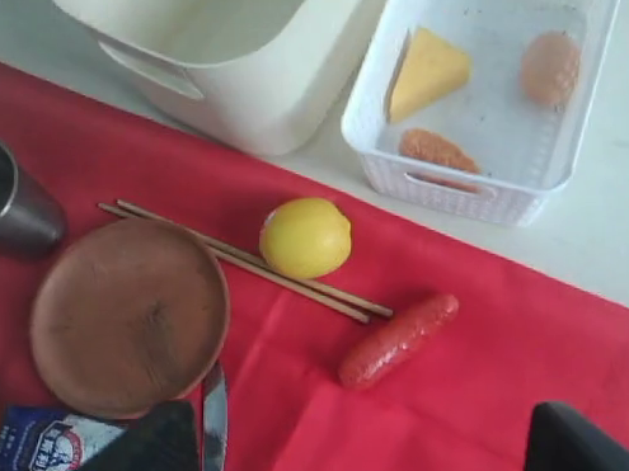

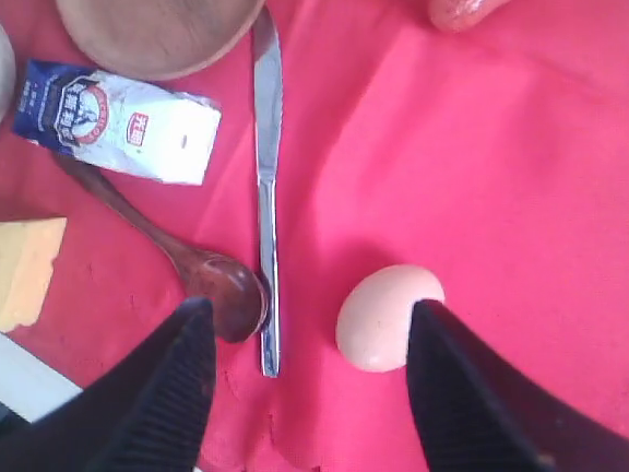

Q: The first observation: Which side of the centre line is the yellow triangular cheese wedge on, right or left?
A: right
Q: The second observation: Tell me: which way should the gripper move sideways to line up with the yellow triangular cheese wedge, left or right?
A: left
